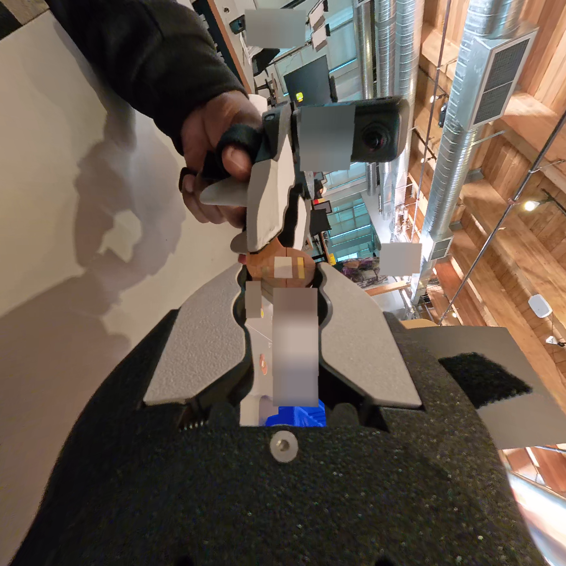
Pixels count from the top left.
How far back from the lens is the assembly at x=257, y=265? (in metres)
Estimated at 0.130m.
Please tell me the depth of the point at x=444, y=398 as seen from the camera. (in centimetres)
About 6.3cm from the camera.
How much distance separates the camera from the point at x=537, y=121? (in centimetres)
244.9cm, roughly.
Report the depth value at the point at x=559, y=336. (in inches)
Roughly 124.7in.
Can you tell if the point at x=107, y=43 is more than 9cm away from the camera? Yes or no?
yes
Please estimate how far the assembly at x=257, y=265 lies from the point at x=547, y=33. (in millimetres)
That's roughly 4125mm.
